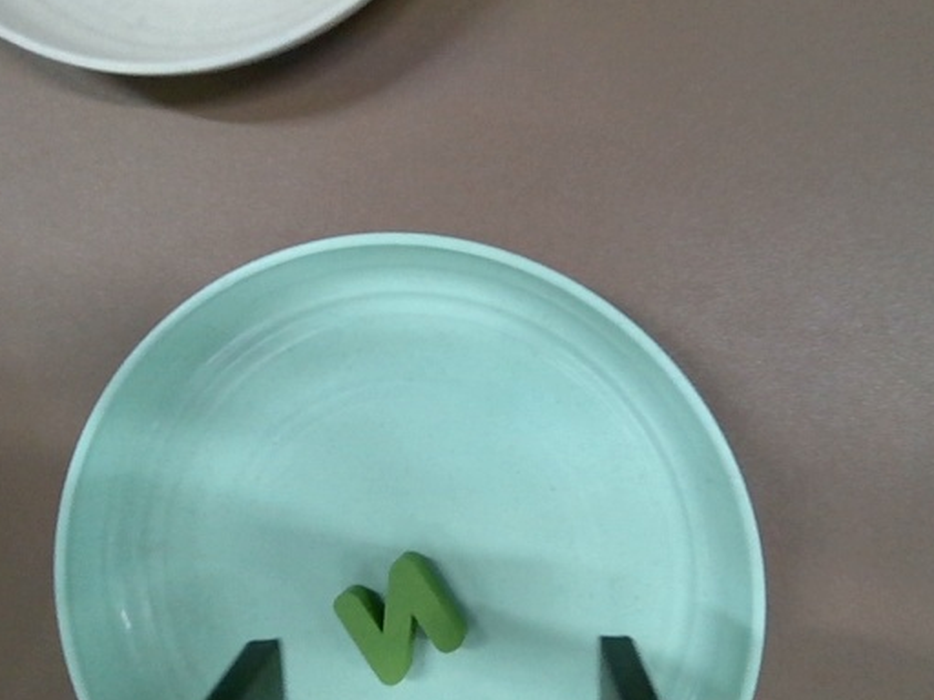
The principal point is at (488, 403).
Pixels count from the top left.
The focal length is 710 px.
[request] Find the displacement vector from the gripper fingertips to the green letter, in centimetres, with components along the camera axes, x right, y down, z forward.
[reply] (-1.6, 0.3, 4.3)
